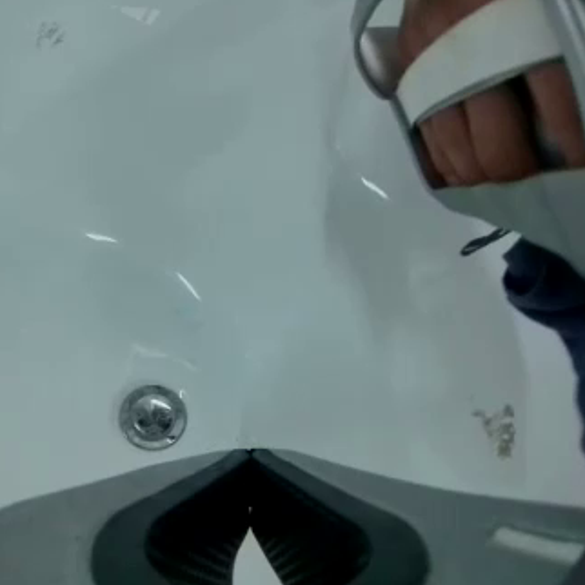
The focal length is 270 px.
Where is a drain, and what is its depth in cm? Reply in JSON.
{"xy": [149, 416], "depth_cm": 27.6}
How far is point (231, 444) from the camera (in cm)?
29.4
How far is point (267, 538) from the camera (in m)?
0.097
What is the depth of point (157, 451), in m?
0.267
